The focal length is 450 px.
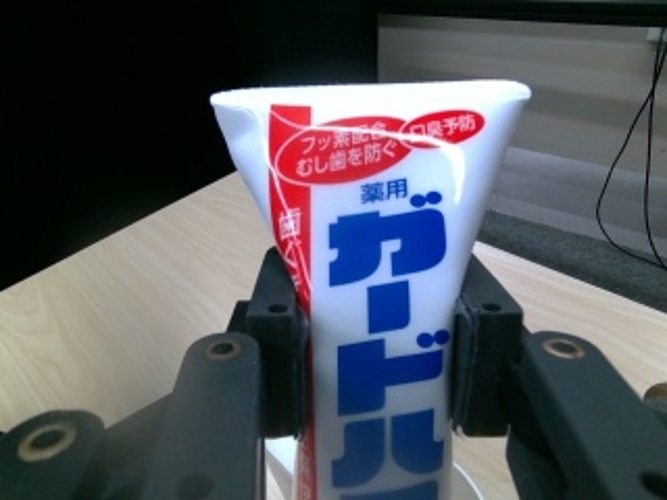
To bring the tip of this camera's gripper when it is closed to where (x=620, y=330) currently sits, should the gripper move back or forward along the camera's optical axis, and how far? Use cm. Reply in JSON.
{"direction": "forward", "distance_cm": 23.4}

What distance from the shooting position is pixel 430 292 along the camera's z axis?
80mm

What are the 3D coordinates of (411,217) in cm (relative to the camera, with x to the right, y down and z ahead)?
(1.3, -0.5, 7.7)

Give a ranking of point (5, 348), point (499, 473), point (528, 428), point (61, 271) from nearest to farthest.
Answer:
point (528, 428) < point (499, 473) < point (5, 348) < point (61, 271)

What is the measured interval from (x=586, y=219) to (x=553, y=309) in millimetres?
1265

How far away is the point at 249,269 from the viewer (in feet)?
1.52

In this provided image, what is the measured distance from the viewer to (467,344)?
7.8cm

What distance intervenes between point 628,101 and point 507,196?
496mm

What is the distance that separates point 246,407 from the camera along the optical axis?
0.189 ft

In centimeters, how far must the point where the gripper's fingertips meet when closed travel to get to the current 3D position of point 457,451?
22.3

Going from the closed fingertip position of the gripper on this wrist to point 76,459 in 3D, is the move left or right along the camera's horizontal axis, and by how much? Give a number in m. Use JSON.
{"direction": "left", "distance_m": 0.037}

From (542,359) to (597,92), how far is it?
4.617 ft

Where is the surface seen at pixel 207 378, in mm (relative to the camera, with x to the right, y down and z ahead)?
(-18, 18, 63)

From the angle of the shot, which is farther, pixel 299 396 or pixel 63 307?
pixel 63 307

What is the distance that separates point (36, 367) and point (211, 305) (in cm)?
15.7

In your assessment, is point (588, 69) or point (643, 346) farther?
point (588, 69)

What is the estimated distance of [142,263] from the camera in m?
0.49

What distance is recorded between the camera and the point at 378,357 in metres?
0.08

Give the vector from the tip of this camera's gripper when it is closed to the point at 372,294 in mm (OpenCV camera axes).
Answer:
(0, 1, -33)

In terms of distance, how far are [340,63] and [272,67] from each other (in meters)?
0.29

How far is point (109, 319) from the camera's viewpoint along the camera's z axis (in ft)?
1.40

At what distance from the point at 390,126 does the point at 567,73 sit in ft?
4.62

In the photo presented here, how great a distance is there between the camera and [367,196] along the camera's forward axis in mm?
75

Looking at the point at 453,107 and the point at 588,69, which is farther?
the point at 588,69

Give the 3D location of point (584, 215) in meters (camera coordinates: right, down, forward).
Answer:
(0.803, -0.110, 1.460)

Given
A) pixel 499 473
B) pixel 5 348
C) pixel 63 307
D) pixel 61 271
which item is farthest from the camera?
pixel 61 271

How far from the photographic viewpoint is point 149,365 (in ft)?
1.23
